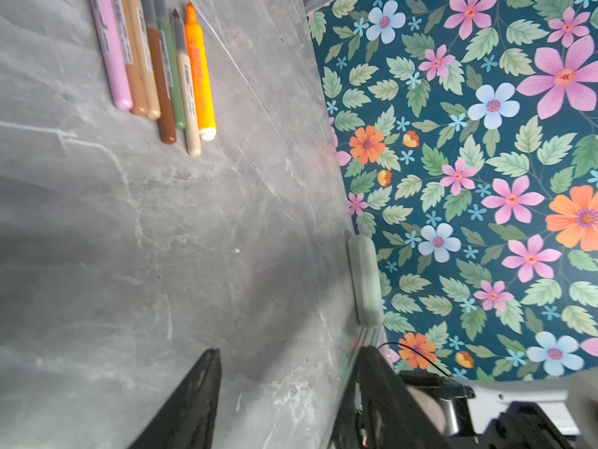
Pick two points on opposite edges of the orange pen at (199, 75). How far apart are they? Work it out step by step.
Actual span: about 12.2 cm
Edges: (190, 3), (209, 140)
Apparent span = sqrt((209 - 190)^2 + (140 - 3)^2) = 138 px
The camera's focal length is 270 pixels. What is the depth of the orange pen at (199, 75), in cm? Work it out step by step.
Depth = focal length * actual span / apparent span = 270 * 12.2 / 138 = 23.9 cm
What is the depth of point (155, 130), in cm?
19.9
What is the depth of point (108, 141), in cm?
16.7
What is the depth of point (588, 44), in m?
0.507
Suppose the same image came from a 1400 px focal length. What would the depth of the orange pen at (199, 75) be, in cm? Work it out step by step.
Depth = focal length * actual span / apparent span = 1400 * 12.2 / 138 = 123.8 cm
